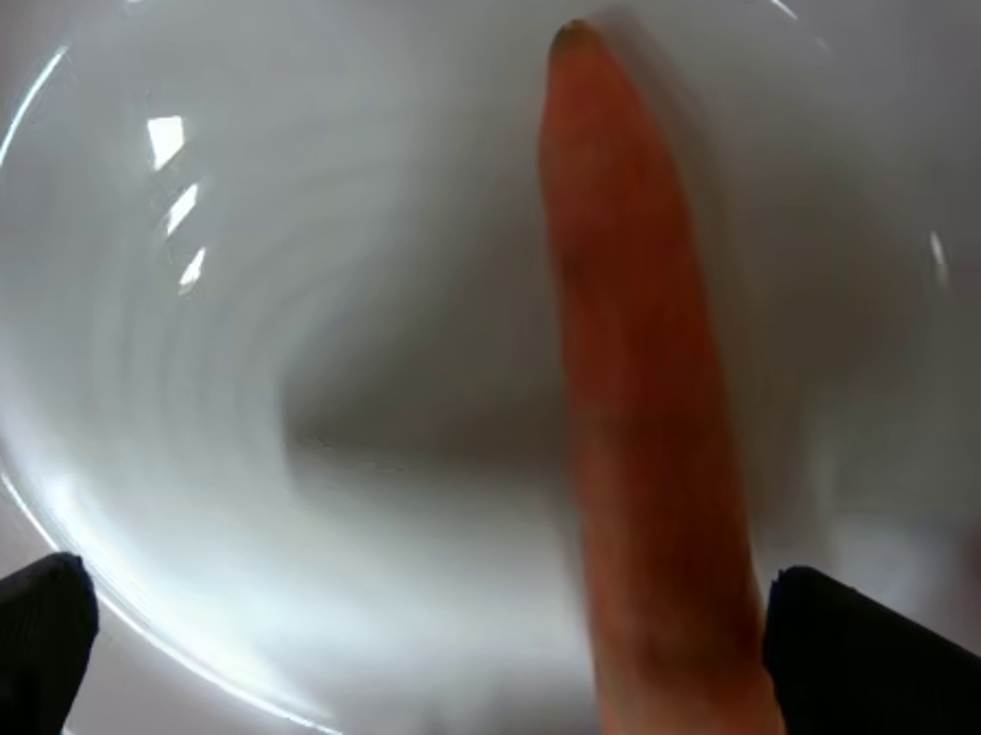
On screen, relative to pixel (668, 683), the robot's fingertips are higher.
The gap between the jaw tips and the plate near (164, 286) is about 6.3 cm.
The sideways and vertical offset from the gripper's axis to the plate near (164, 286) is 4.2 cm left and 3.1 cm up.
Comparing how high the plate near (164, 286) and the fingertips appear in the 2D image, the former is higher.
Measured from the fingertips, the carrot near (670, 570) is 3.5 cm away.
